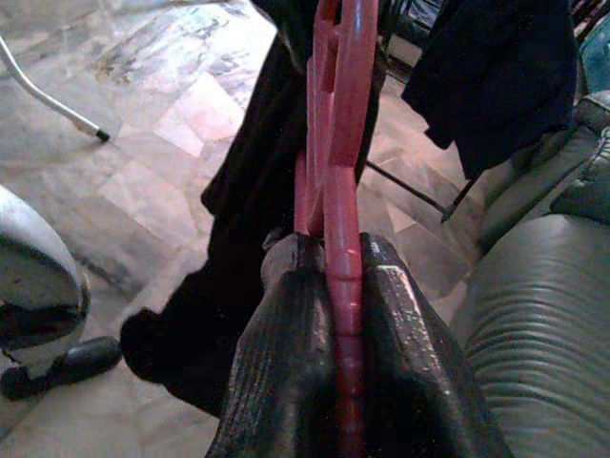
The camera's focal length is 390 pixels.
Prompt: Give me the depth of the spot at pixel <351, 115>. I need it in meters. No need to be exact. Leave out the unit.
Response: 0.07

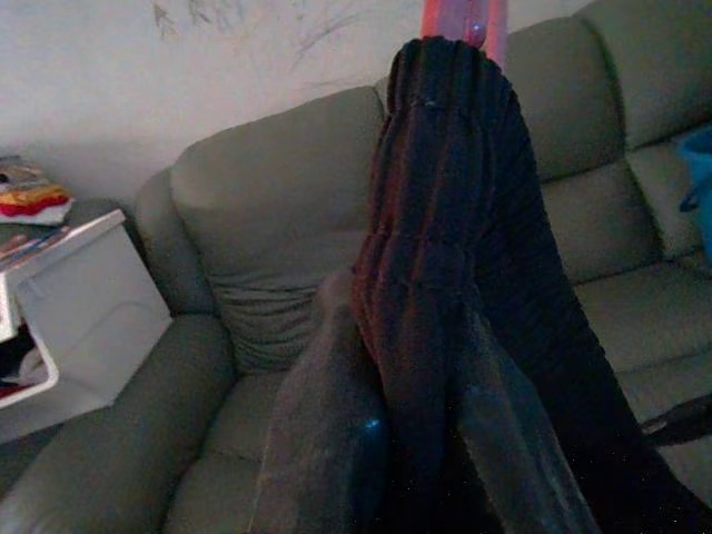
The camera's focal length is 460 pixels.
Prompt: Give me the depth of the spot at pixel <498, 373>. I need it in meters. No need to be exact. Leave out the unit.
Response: 0.06

